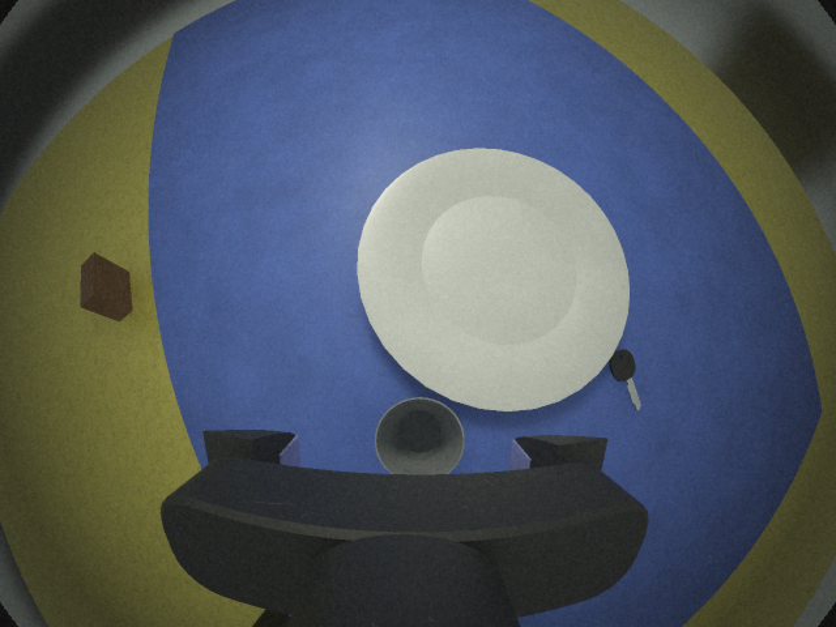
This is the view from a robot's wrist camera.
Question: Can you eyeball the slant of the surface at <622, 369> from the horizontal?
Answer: 0°

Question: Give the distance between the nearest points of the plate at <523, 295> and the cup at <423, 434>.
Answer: 1.2 cm

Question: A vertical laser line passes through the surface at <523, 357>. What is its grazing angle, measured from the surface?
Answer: 71°

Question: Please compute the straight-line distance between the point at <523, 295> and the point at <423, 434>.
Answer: 13.3 cm

